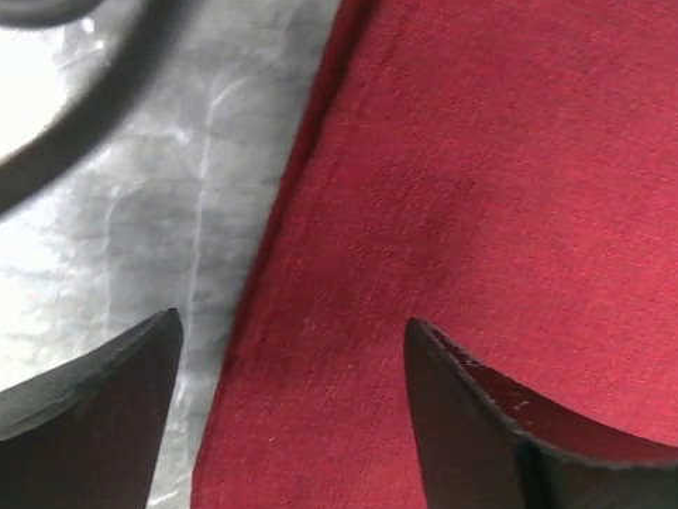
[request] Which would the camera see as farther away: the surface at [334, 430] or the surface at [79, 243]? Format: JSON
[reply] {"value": "surface at [334, 430]"}
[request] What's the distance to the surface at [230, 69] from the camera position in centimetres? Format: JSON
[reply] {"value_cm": 12.9}
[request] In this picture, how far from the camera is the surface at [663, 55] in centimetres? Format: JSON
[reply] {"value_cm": 15.3}
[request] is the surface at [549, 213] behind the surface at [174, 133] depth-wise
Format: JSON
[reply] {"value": true}
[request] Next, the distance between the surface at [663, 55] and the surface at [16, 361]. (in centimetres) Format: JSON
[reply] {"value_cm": 19.6}
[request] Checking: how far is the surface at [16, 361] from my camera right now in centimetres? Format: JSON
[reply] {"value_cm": 14.8}
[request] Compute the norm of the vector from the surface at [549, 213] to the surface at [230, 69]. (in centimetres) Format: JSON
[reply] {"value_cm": 10.1}
